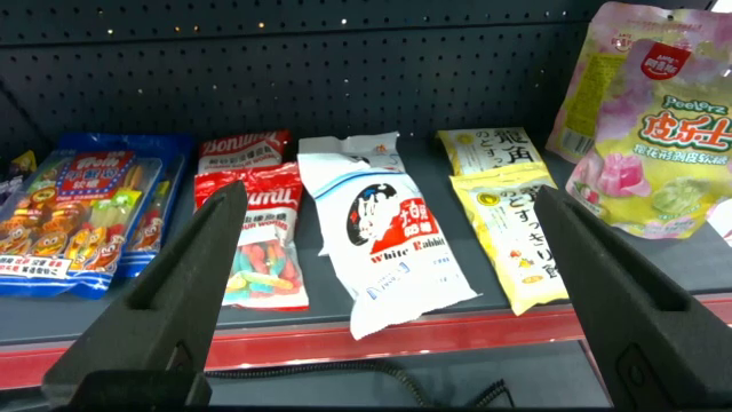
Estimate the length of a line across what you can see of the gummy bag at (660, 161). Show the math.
Actual size ≈ 19.0 cm
Opposite edges: (630, 233), (706, 57)
Size in the image = √((706 - 630)² + (233 - 57)²) = 192 px
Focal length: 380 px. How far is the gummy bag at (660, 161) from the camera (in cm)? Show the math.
Distance from the camera = focal length · actual size / size in the image = 380 · 19.0 / 192 = 37.6 cm
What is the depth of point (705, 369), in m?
0.064
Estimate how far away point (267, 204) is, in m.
0.412
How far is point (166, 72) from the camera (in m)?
0.446
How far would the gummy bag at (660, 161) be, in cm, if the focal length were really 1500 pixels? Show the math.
Distance from the camera = focal length · actual size / size in the image = 1500 · 19.0 / 192 = 148.4 cm
